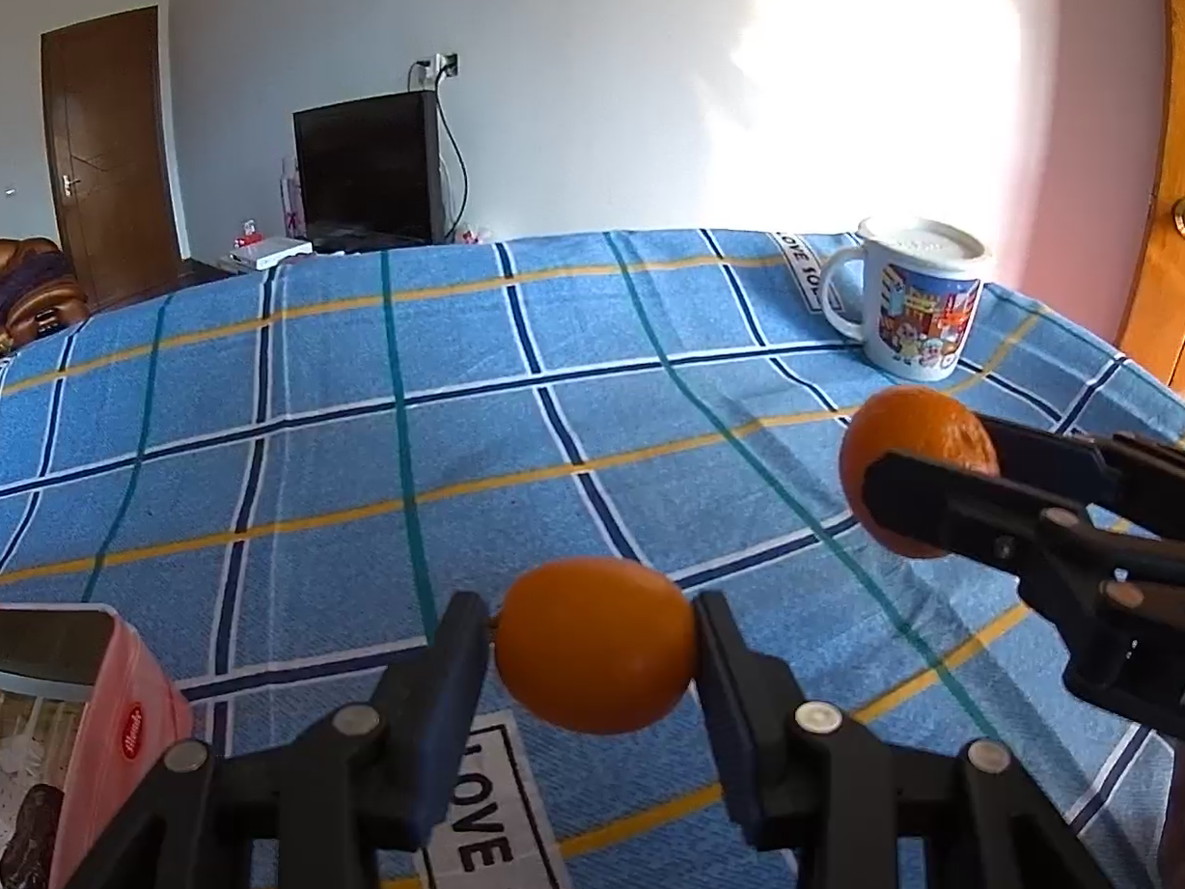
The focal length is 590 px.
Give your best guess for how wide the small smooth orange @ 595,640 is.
0.037m.
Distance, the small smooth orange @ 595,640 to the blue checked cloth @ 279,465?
0.226m.
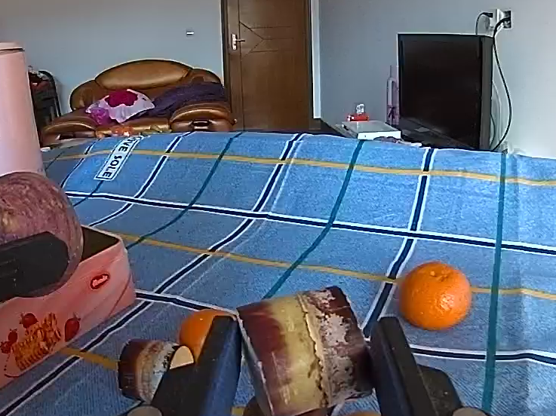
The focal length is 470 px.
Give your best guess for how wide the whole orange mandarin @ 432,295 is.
0.046m.
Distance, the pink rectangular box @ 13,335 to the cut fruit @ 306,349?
0.218m.
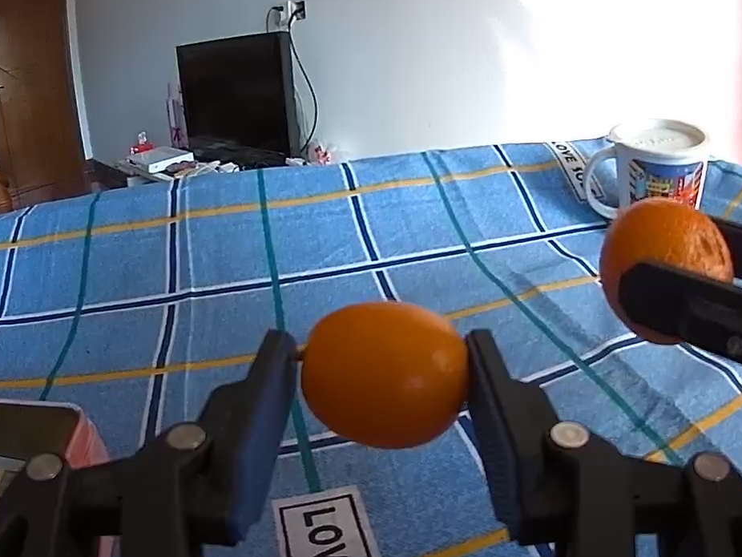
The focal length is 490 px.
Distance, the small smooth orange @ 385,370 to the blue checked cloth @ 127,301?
0.298m.
